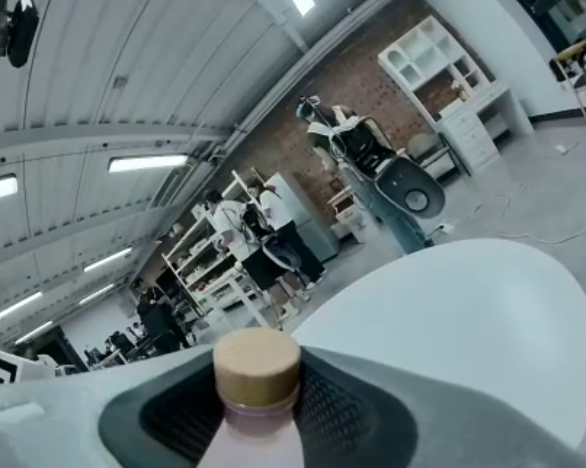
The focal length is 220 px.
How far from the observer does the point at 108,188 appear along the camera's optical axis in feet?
8.769

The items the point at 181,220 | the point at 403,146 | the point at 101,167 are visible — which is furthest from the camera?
the point at 181,220

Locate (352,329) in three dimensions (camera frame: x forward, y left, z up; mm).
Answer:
(401, -117, -180)

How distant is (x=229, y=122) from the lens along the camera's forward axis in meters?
3.635

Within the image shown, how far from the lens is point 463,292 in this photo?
0.922ft

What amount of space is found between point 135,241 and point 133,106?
368.1 cm

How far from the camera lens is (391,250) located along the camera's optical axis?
224.6 centimetres

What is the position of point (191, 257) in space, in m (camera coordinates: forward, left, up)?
(4.374, 2.163, -0.513)

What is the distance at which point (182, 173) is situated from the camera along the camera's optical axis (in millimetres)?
3650

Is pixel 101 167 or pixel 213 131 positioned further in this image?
pixel 213 131

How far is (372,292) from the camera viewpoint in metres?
0.466

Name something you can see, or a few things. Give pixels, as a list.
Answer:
- round cork-coloured cap [258,371]

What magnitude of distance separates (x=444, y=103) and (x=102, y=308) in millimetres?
8647

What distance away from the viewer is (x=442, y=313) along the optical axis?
280 mm

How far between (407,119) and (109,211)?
16.834 feet

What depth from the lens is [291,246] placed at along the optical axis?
9.087 ft

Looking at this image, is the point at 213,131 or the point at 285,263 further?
the point at 213,131

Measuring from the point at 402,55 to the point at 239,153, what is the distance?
3.064 metres
